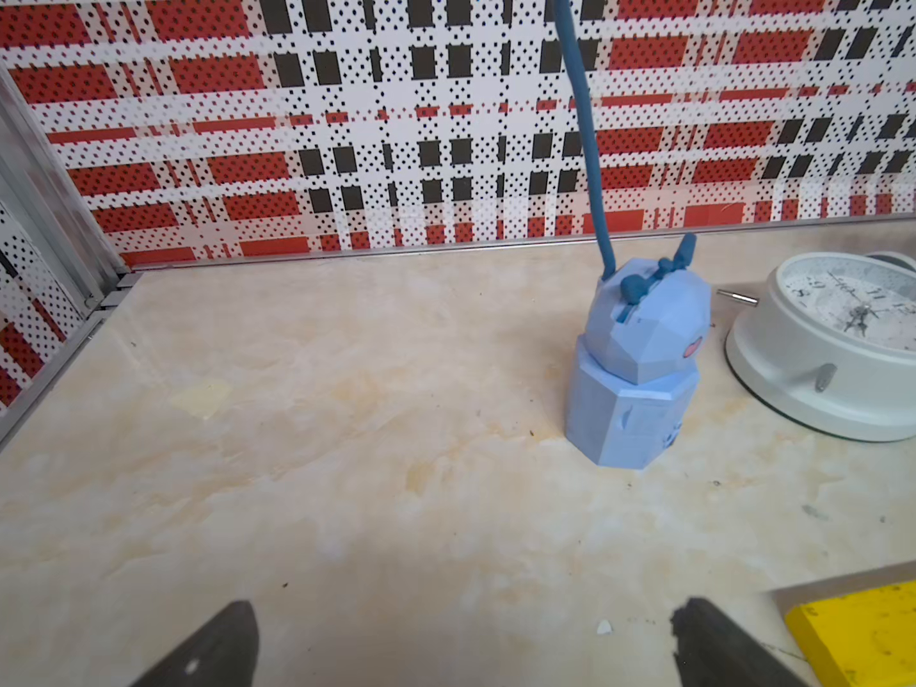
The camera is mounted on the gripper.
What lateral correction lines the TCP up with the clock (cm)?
right: 20.0 centimetres

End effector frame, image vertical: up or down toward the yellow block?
down

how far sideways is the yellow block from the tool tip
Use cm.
right: 16.8 centimetres

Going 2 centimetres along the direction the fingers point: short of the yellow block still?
yes

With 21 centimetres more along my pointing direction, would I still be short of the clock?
no

